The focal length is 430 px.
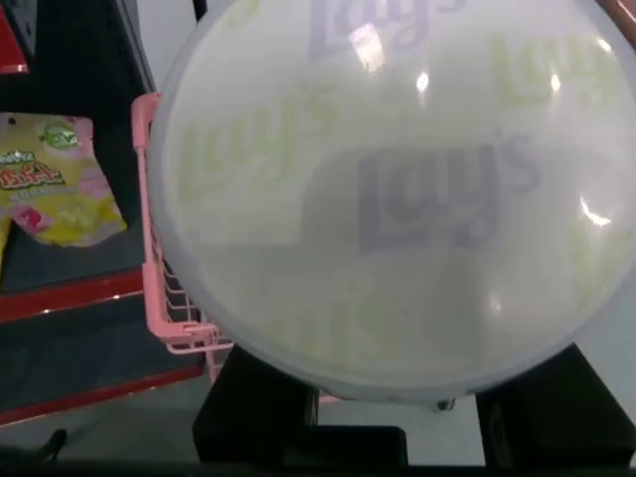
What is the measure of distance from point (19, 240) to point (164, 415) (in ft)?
1.96

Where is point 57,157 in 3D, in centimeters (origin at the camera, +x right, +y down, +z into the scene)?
(-31.3, -9.8, 54.9)

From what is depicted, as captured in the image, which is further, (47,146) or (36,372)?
(36,372)

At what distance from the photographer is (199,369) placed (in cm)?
102.1

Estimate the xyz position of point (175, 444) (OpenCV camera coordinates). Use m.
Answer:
(-0.336, 0.490, 1.060)

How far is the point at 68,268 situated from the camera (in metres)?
0.66

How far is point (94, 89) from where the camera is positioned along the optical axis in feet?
2.35

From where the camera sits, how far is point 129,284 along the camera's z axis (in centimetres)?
67.6

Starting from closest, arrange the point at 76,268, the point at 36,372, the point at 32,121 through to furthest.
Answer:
the point at 32,121 < the point at 76,268 < the point at 36,372

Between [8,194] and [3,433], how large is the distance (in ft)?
2.38

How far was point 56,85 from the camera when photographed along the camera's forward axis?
697 millimetres

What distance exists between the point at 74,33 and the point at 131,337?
2.118 feet

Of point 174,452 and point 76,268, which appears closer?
point 76,268

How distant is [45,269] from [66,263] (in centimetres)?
2.8

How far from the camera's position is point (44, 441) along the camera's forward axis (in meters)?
1.04

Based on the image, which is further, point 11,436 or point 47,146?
point 11,436

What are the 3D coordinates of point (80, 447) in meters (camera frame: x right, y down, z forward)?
(-0.543, 0.479, 1.040)

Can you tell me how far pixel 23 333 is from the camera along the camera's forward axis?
1003mm

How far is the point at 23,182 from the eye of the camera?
57.5 cm

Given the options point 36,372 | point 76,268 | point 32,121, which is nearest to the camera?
point 32,121

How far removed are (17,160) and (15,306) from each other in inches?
8.81

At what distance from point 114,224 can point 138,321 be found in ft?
1.43

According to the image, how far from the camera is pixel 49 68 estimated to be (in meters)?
0.67
